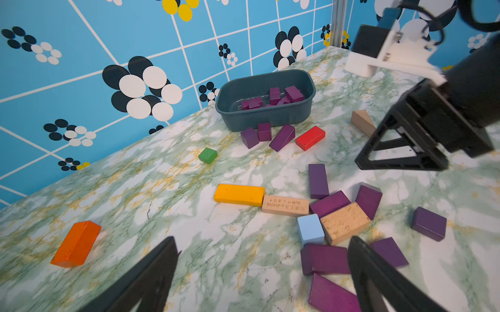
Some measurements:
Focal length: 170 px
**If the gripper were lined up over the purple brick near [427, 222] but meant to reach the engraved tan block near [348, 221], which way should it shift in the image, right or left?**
left

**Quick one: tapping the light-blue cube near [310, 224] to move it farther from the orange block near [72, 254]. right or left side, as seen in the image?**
left

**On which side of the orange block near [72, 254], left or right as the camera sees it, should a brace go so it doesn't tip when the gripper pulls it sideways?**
right

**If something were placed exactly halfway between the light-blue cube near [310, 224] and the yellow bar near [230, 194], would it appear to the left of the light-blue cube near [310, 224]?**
yes

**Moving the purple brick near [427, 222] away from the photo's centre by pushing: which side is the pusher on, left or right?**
left

